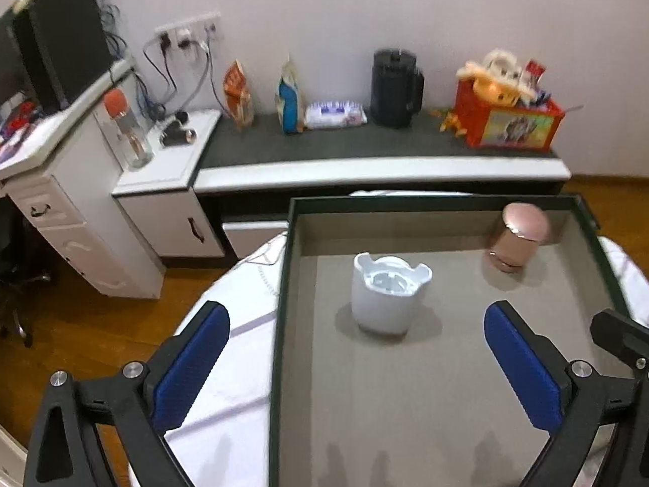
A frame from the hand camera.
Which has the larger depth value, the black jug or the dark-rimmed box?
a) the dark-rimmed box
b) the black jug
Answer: b)
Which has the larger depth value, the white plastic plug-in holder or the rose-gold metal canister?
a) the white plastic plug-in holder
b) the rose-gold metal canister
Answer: b)
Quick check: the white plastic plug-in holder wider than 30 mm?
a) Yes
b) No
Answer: a)
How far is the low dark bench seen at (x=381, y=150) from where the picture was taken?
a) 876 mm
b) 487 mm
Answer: a)
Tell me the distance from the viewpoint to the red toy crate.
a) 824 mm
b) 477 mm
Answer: a)
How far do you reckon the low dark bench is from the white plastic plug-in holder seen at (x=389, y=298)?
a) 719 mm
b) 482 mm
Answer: a)
